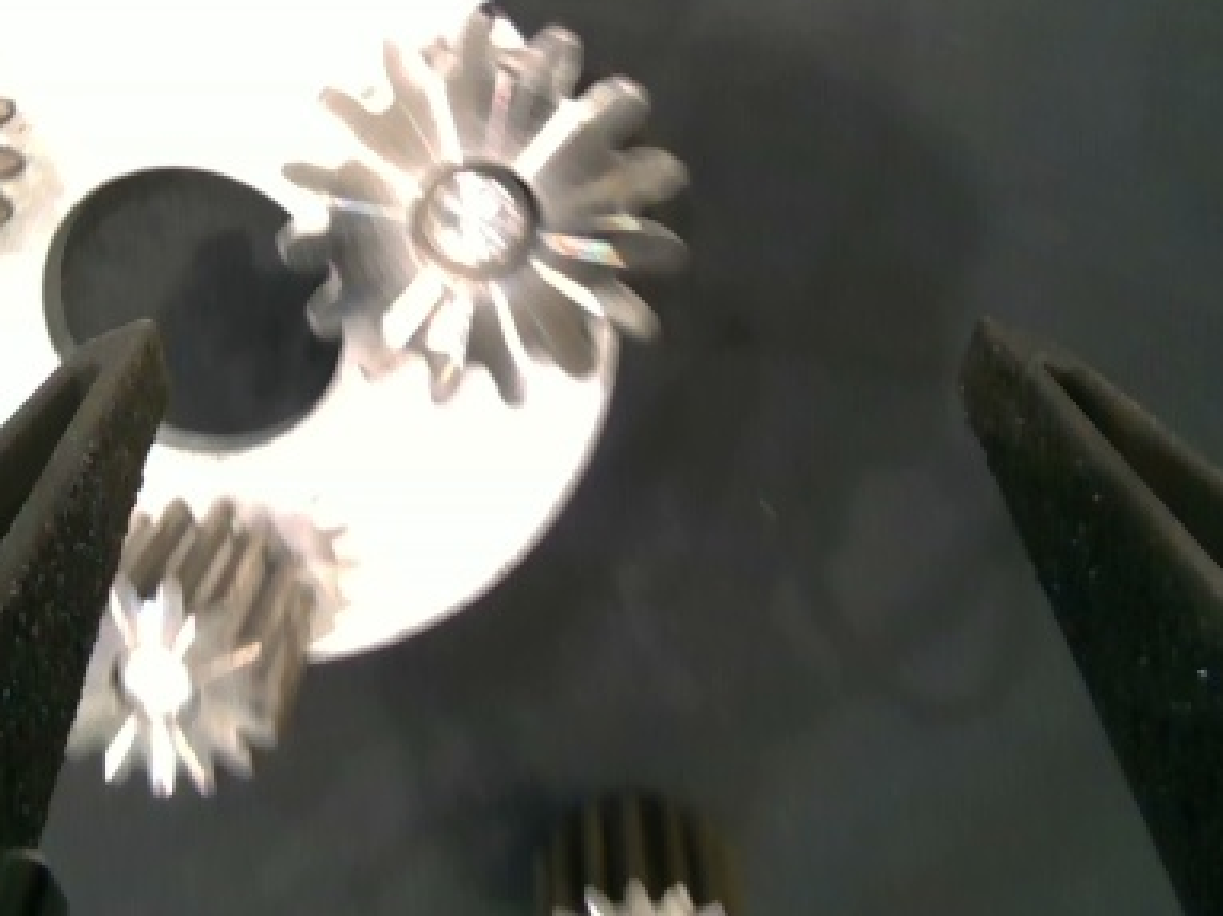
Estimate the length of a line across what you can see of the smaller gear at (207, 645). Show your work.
True size: about 5.0 cm
Edge pixels: (164, 797), (246, 511)
Size in pixels = sqrt((246 - 164)^2 + (797 - 511)^2) = 298 px
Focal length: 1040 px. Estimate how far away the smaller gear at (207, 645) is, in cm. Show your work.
Depth = focal length * true size / size in pixels = 1040 * 5.0 / 298 = 17.4 cm
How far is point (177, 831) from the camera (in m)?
0.227
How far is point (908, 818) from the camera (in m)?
0.212
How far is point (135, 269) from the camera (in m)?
0.174
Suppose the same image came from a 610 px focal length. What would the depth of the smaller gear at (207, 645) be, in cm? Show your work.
Depth = focal length * true size / size in pixels = 610 * 5.0 / 298 = 10.2 cm
